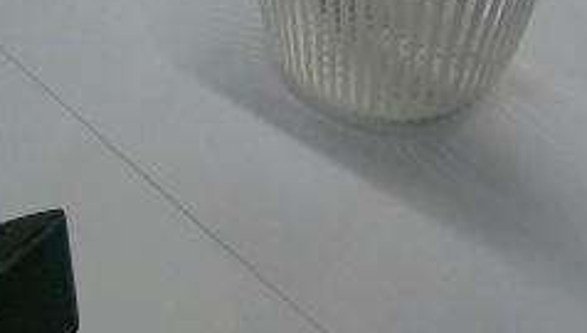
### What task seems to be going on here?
The gripper may be reaching for the ribbed container, though it isn't holding it in this view.

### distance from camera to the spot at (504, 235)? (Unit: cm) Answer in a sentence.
The camera is 22.2 cm from the spot at (504, 235).

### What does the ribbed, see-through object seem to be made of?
Clear plastic or glass

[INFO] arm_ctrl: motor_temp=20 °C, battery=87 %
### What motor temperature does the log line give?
20 °C

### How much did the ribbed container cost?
The photo can't show what the container cost.

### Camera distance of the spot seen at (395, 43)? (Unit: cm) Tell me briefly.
Approximately 21.4 cm.

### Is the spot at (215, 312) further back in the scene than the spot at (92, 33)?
no

